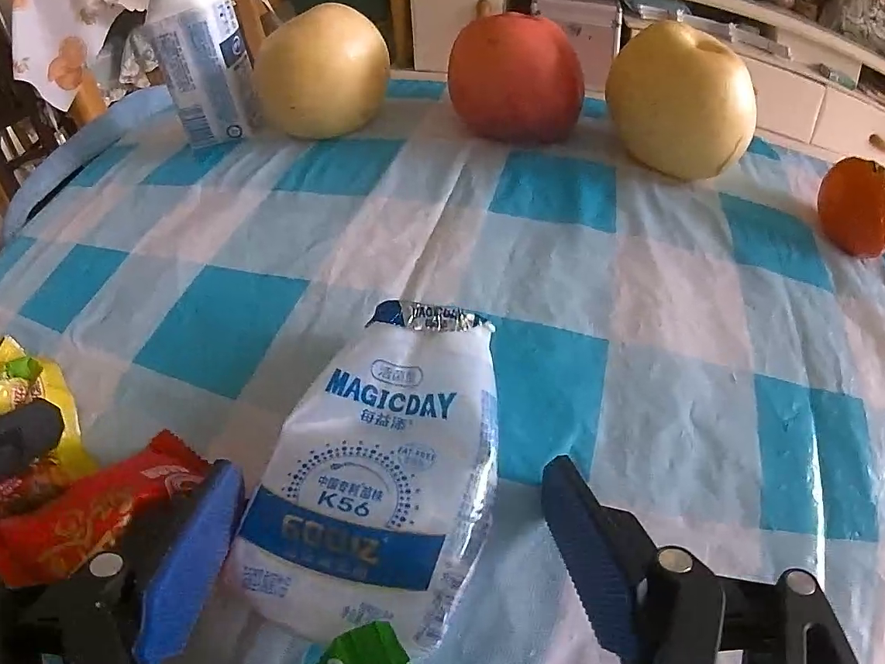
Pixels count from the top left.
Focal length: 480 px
Judging by the image, how wide do you think the crumpled white MAGICDAY bottle is?
5.4 cm.
how far away is the crumpled white MAGICDAY bottle at (387, 479) from the red wrapper at (77, 521)
8.2 cm.
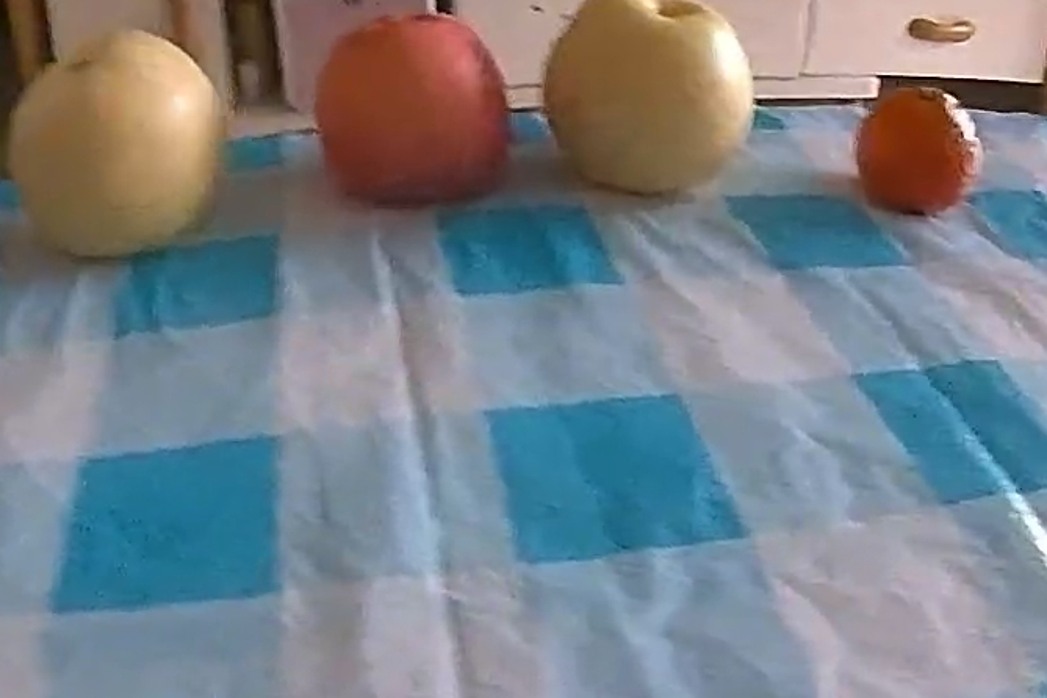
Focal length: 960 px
Judging by the image, how wide do you think the red apple is?
6.9 cm.
how far away is the red apple at (413, 107) from the small tangerine at (917, 151)
19.3 cm.
